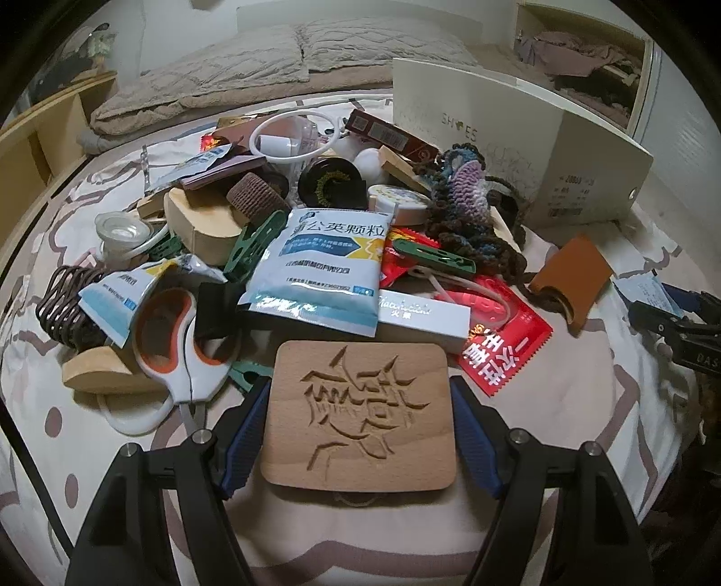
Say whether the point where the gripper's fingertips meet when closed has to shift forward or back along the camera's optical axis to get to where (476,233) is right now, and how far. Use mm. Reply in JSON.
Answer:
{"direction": "forward", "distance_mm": 32}

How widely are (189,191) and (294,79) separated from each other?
671 millimetres

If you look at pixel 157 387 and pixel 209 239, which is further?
pixel 209 239

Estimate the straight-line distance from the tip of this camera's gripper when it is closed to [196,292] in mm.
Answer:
97

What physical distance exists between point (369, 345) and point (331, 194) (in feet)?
0.41

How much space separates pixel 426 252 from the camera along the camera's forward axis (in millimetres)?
156

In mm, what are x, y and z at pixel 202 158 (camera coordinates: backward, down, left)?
(-178, -120, 128)

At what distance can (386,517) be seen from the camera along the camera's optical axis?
0.276 feet

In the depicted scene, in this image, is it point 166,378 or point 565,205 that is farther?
point 565,205

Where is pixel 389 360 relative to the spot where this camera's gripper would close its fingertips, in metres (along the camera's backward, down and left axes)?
(0.024, -0.013, -0.013)

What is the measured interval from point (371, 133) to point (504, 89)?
0.12 m

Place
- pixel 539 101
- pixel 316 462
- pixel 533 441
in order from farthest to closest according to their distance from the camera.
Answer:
pixel 539 101
pixel 316 462
pixel 533 441

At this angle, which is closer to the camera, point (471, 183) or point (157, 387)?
point (157, 387)

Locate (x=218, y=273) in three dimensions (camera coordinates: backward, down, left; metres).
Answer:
(-0.148, -0.018, 0.082)

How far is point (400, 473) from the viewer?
83 mm

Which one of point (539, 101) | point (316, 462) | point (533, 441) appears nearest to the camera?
point (533, 441)

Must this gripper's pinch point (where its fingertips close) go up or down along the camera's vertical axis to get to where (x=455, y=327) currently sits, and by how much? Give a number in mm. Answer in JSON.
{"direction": "up", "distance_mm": 25}

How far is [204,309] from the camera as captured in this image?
0.12m

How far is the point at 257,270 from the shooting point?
135mm

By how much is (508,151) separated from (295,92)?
0.69 m

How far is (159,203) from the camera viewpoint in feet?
0.57

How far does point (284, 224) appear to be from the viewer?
15.9cm

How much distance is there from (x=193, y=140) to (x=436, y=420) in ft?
1.59

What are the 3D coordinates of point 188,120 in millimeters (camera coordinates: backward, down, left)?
(-498, -477, 439)

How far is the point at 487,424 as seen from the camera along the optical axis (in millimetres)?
76

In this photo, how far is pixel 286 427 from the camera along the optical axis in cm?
9.2

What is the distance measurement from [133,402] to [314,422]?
10.6cm
